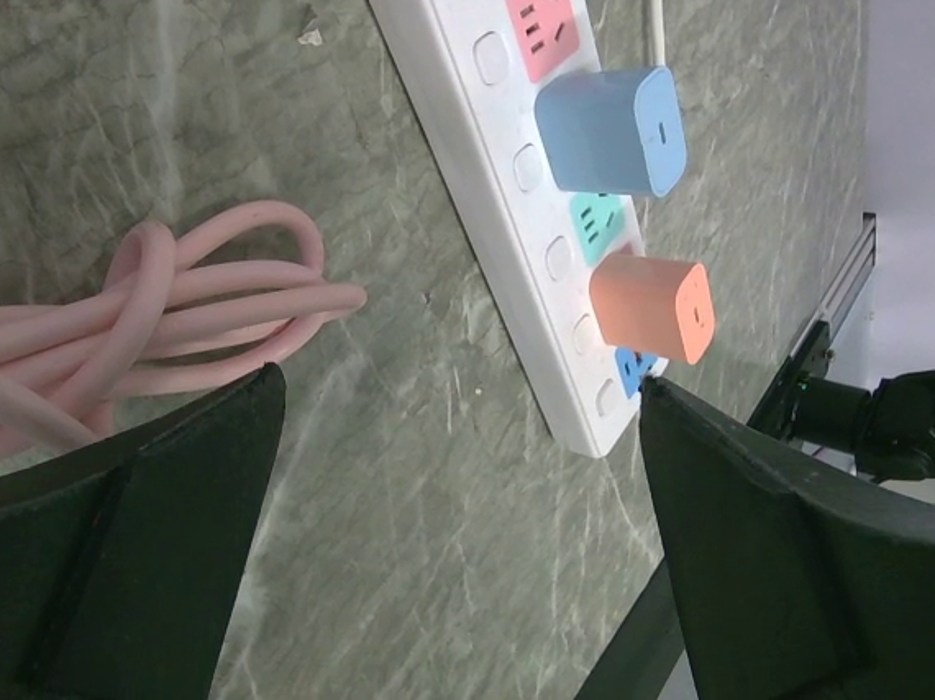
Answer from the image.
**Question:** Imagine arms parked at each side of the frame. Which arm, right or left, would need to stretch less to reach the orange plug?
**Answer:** Right

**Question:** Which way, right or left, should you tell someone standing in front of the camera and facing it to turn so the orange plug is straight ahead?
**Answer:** Left

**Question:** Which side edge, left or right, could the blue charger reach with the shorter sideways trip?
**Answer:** Right

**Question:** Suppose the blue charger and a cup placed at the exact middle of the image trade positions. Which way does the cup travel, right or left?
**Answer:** Right

